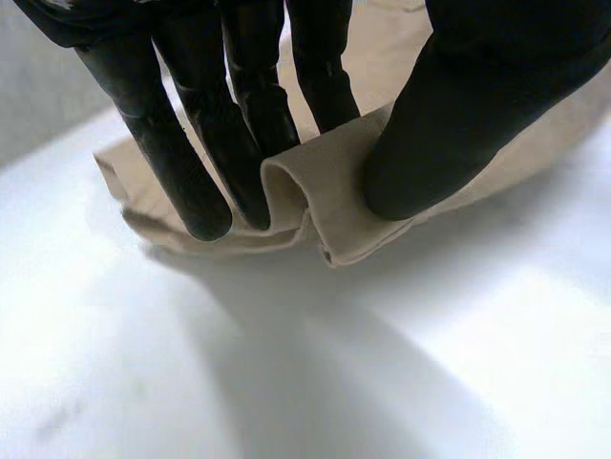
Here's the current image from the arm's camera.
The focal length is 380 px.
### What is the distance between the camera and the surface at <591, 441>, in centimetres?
It's 13.2 centimetres away.

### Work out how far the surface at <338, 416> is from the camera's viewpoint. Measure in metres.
Its depth is about 0.163 metres.

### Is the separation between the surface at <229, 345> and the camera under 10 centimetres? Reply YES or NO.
NO

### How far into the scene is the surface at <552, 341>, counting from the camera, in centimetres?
Somewhere near 15.9 centimetres.

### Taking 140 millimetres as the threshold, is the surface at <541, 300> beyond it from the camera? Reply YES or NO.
YES

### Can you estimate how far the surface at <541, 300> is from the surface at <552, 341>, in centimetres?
They're about 2.1 centimetres apart.

